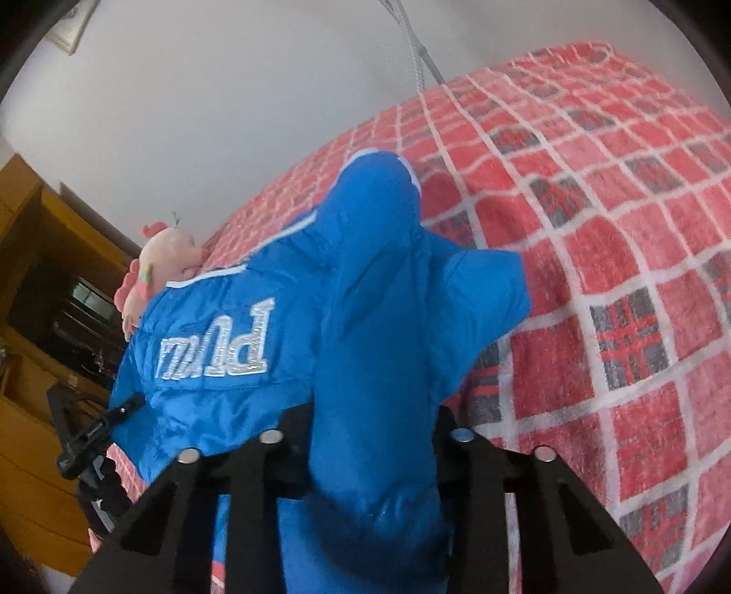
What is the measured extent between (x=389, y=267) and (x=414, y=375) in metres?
0.048

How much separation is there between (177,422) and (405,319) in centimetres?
21.6

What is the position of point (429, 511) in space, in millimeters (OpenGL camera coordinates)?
(18, -56, -63)

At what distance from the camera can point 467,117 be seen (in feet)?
0.821

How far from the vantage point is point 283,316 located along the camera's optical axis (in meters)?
0.165

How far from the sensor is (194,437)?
168 mm

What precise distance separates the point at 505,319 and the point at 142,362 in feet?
1.305

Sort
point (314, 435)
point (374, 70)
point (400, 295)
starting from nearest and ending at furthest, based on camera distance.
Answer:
point (314, 435), point (400, 295), point (374, 70)

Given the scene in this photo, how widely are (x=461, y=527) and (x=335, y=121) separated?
1.003m

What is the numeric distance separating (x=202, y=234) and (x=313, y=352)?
4.846 feet

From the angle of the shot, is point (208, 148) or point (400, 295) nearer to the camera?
point (400, 295)

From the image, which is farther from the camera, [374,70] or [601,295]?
[374,70]

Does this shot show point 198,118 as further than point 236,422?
Yes

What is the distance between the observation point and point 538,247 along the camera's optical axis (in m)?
0.134

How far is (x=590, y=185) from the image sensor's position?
126 millimetres

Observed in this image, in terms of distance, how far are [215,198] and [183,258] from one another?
70.4 cm

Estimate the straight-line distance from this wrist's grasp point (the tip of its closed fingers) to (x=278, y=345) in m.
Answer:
0.060

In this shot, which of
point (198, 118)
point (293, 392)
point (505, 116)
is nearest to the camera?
point (293, 392)

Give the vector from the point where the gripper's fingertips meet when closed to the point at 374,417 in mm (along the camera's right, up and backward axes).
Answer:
(1, 5, 50)

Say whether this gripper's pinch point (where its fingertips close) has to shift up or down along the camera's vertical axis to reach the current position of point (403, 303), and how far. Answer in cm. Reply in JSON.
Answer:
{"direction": "up", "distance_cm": 3.9}

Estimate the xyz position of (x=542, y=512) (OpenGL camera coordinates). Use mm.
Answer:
(43, -49, -45)

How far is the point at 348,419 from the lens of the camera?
8.0 cm

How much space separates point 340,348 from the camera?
9.9 cm

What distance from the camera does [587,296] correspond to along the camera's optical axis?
4.16 inches

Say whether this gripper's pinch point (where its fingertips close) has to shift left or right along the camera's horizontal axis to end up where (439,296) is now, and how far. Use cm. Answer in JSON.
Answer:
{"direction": "right", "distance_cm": 3.0}

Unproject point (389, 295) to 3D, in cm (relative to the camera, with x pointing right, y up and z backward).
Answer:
(0.9, 0.6, -11.0)

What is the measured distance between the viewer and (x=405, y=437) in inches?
2.97
